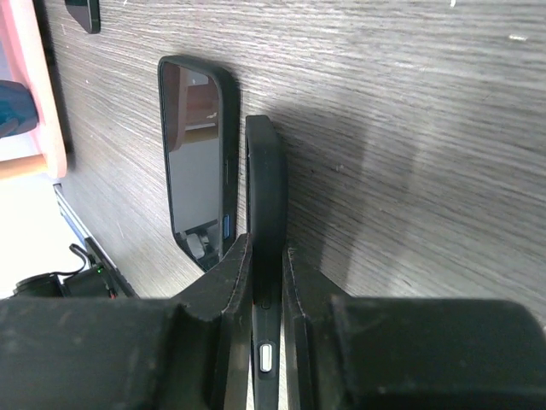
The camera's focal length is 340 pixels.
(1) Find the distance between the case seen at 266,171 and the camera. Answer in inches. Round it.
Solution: 5 inches.
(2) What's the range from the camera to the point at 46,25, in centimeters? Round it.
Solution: 41 centimeters.
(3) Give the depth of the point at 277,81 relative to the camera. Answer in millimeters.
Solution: 161 millimeters.
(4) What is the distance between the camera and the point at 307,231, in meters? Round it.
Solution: 0.18 meters.
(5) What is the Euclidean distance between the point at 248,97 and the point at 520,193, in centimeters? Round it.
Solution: 13 centimeters.
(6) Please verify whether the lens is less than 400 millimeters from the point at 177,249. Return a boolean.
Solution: True
